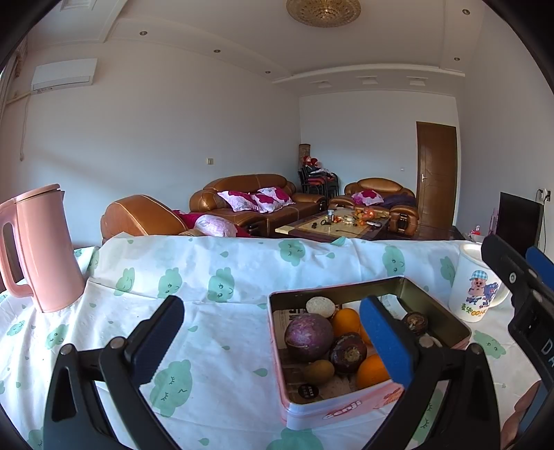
(1) Does the camera see the counter at (215, 332) from a shorter distance than the pink tin at (341, 412)? Reply YES or NO.
Solution: NO
(2) In terms of distance to the camera, which is greater: the large purple fruit at (308, 335) or the coffee table at (332, 225)?
Solution: the coffee table
(3) The pale round fruit at (320, 306) — depth? (in mm)
Solution: approximately 226 mm
